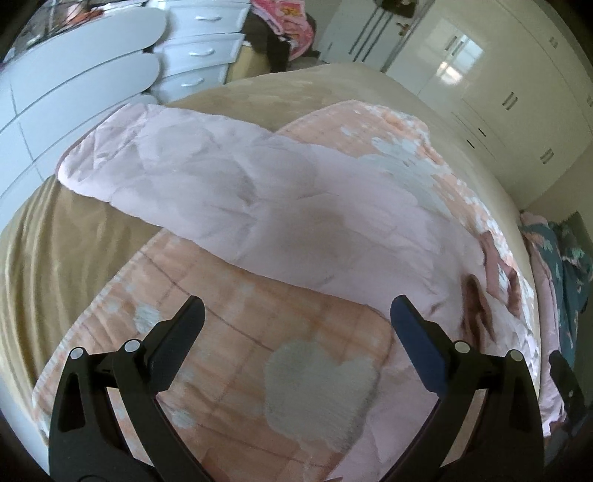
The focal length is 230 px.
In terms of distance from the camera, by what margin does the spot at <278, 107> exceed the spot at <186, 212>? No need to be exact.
175 mm
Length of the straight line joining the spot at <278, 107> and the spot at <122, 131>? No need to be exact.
251 mm
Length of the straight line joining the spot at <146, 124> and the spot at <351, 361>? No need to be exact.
329 mm
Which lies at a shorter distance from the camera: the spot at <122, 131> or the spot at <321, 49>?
The spot at <122, 131>
